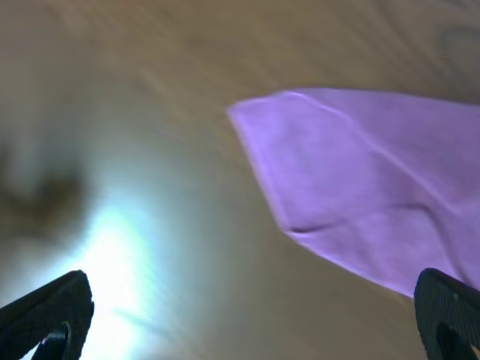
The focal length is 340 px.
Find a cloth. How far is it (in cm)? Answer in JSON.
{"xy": [414, 184], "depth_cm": 34.3}
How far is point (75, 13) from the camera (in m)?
0.371
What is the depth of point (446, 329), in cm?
8.1
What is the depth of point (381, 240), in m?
0.341
